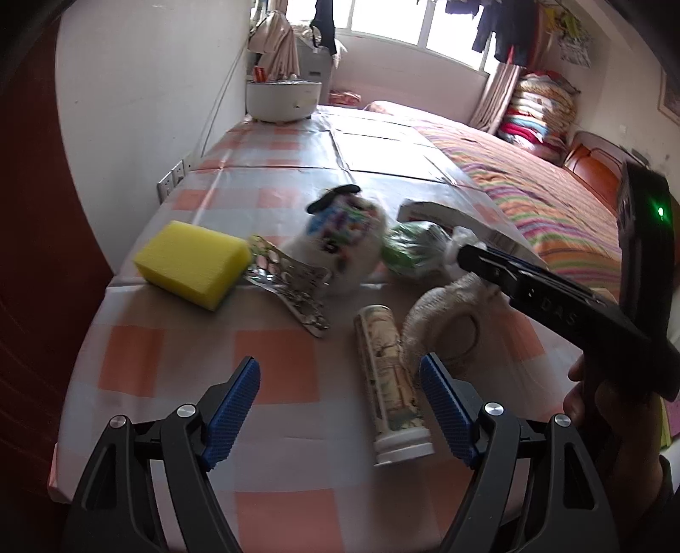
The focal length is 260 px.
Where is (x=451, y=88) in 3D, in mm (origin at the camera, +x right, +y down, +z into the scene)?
(1220, -2181, 2019)

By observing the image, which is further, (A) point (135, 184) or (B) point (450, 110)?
(B) point (450, 110)

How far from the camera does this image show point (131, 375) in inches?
5.25

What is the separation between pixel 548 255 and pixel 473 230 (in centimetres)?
31.4

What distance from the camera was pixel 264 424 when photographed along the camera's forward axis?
0.449 ft

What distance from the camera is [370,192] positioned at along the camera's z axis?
350mm

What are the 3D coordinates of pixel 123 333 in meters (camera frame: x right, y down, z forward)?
(-0.171, 0.035, 0.152)

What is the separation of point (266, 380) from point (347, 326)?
72 millimetres

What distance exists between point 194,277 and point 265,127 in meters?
0.542

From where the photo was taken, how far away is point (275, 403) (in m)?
0.147

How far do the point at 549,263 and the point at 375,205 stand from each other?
39.3 centimetres

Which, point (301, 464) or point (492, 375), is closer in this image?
point (301, 464)

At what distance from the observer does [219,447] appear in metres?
0.067

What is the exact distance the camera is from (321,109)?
2.547 ft

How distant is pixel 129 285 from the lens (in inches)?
7.18

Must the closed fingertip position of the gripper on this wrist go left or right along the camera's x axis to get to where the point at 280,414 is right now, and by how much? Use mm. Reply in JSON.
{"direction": "left", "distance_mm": 36}

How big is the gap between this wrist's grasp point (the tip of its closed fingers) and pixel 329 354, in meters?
0.048

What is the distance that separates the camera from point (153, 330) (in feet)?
0.528

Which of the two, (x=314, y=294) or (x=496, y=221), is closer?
(x=314, y=294)

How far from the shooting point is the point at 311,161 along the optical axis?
0.403 meters

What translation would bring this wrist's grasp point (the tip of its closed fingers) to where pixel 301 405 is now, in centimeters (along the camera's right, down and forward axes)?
(-2.3, 3.7, 1.9)

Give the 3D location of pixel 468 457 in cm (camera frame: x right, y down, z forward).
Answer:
(4.0, 5.3, 6.2)

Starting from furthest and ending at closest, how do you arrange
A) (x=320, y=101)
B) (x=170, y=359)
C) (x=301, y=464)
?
(x=320, y=101) > (x=170, y=359) > (x=301, y=464)

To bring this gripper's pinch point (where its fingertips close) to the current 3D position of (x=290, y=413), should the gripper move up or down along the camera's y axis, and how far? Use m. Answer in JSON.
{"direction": "down", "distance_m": 0.041}

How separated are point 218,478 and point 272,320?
119 millimetres

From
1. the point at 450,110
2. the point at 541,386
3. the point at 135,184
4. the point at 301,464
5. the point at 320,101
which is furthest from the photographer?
the point at 450,110

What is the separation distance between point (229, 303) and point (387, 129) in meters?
0.707
